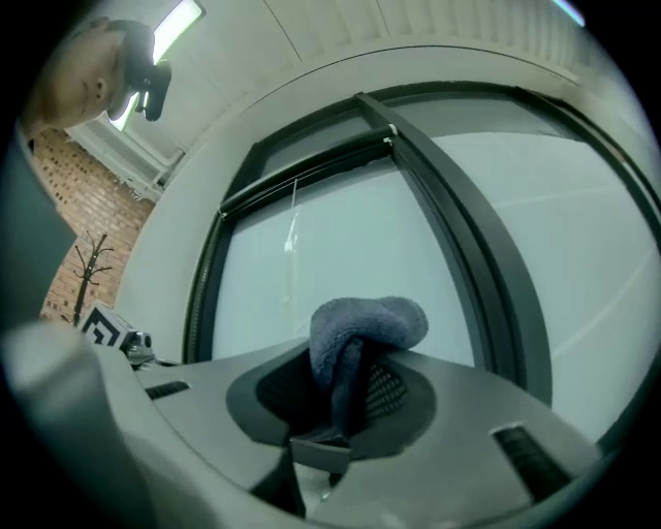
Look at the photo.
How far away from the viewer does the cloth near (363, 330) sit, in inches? 3.1 in from the camera.
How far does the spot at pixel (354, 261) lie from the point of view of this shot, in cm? 39.1 cm or so.
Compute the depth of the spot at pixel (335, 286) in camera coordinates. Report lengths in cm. Around 38.7 cm.
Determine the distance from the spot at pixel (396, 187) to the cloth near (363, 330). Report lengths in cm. That's roughly 46.9 cm.
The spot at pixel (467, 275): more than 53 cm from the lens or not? no
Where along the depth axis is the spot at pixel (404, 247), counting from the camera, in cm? The spot at pixel (404, 247) sits about 35.0 cm away.
